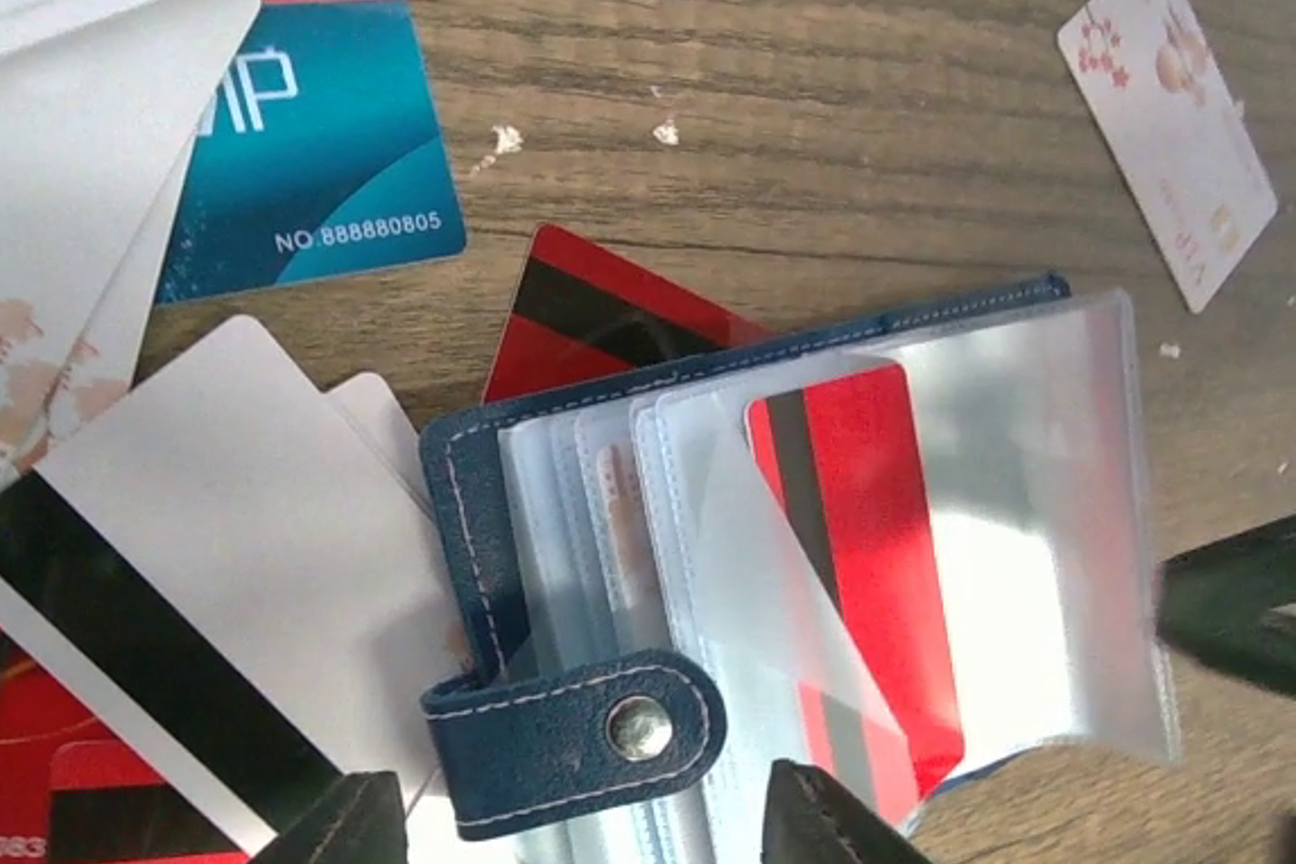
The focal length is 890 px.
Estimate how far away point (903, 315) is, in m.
0.178
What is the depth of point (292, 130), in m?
0.138
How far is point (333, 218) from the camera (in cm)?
14.1
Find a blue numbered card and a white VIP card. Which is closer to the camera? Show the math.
Blue numbered card: pixel (317, 179), depth ~ 14.0 cm
White VIP card: pixel (1138, 50), depth ~ 22.9 cm
Depths: 14.0 < 22.9
Answer: blue numbered card
